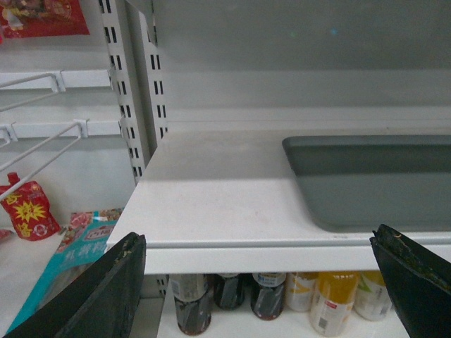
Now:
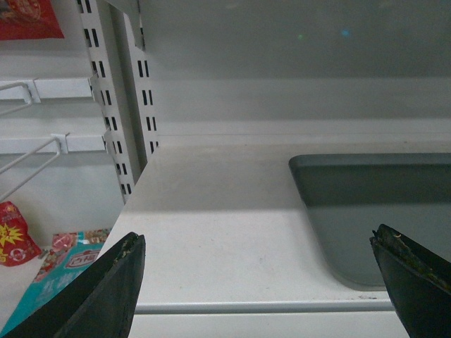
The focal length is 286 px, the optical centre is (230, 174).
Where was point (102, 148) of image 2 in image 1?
[118, 132]
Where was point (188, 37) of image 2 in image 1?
[195, 34]
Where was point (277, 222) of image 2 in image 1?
[271, 187]
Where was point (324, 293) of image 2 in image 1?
[306, 234]
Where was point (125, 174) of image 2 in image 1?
[137, 157]
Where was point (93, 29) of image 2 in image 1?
[112, 27]
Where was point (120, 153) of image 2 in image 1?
[133, 138]
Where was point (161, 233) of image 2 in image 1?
[173, 195]
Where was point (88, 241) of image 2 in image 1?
[103, 218]
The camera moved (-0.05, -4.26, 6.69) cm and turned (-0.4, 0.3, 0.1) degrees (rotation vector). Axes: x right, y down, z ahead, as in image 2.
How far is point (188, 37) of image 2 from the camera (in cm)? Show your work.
Match in image 1: (195, 34)
Lens distortion: small
Without the rotation = (195, 34) rotated by (0.4, -0.3, -0.1) degrees = (193, 31)
Shift in y = 31 - 37 = -6 px, too small to triangulate
Depth by eye ≈ 46.5 cm
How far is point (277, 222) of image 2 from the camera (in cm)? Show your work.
Match in image 1: (271, 187)
Lens distortion: small
Without the rotation = (271, 187) rotated by (0.4, -0.3, -0.1) degrees = (269, 185)
Shift in y = 185 - 222 = -37 px
Pixels from centre = 185 - 174 = 11 px
Depth = (focal length · move down - pixels from centre · move ahead) / shift = (286 · (-4.26) - 11 · 6.69) / (-37) = (-1218.36 - 73.59) / (-37) = -1291.95 / (-37) = 34.9 cm
